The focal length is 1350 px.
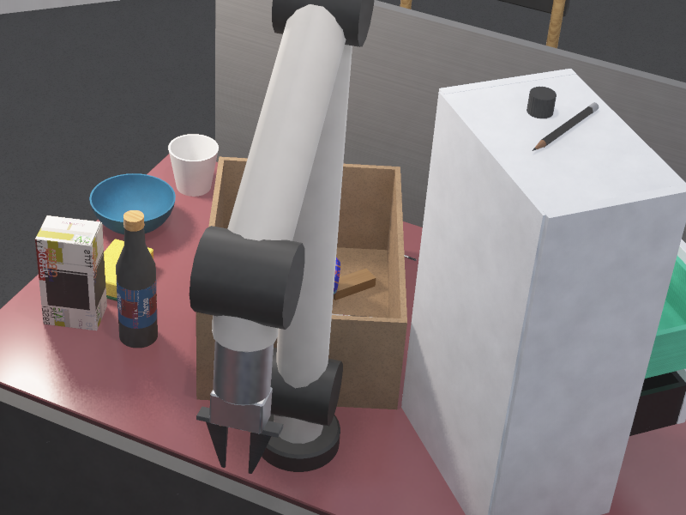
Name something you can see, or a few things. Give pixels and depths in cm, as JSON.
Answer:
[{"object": "box", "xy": [71, 272], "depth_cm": 206.0}, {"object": "bowl", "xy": [132, 197], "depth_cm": 238.6}]

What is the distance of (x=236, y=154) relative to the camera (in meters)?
2.731

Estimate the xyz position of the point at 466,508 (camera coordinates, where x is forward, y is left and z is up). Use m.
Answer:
(1.863, -0.169, -0.345)

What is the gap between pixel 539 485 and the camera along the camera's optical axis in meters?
1.788

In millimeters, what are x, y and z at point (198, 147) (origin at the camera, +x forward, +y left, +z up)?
(2449, 262, 199)

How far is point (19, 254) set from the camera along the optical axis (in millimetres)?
3396

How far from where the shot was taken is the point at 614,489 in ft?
6.100

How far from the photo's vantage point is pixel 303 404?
1.848m

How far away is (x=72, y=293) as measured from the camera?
2.085m

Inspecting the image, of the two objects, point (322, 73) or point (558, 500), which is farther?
point (558, 500)

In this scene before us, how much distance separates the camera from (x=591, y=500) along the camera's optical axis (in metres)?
1.855

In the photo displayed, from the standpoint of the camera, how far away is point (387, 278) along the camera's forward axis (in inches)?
89.44

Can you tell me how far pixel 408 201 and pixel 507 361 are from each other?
3.227 feet

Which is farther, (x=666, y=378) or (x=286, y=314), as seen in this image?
(x=666, y=378)

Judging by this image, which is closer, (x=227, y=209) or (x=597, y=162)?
(x=597, y=162)

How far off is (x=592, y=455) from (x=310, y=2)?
0.718 meters

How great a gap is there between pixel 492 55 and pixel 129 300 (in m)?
0.781

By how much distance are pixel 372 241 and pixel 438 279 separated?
1.719 feet
